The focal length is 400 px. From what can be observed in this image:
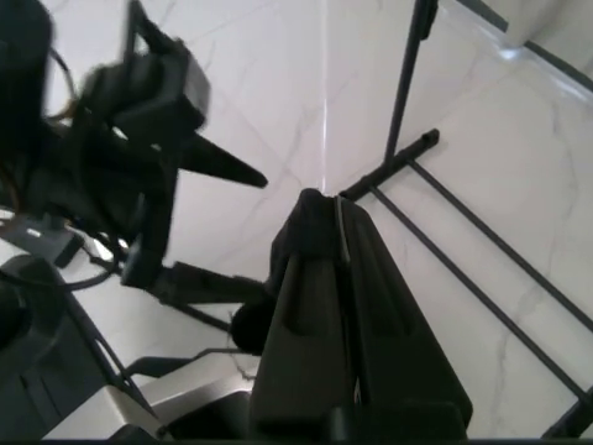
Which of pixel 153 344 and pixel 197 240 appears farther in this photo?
pixel 197 240

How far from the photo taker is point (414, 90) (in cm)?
129.7

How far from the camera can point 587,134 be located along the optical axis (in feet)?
3.856

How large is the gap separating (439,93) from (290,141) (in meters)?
0.509

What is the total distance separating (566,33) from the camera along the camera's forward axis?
3.997 ft

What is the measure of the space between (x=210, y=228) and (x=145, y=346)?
34.6cm

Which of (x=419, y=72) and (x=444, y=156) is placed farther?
(x=419, y=72)

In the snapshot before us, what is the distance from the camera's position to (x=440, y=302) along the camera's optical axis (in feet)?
3.235

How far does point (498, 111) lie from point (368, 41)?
506mm

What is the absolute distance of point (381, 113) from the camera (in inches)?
49.73

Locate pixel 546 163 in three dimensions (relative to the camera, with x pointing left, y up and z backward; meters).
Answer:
(-0.722, 0.169, -1.143)

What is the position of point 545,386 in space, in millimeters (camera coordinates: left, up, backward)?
(-558, -368, -885)

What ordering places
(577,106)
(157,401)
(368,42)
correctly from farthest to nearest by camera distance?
(368,42) > (577,106) > (157,401)

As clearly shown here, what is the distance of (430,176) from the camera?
1.142 m

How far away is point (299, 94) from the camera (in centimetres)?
131.8

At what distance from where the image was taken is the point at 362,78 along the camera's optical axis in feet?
4.376

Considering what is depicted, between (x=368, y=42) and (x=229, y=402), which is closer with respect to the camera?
(x=229, y=402)

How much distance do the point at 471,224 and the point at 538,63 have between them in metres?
0.662

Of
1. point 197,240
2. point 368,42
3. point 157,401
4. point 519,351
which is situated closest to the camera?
point 157,401

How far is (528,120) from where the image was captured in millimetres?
1213

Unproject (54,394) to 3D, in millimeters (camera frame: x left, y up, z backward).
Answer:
(274, -196, -449)

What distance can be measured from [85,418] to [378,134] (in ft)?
3.446

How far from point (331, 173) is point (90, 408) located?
880mm
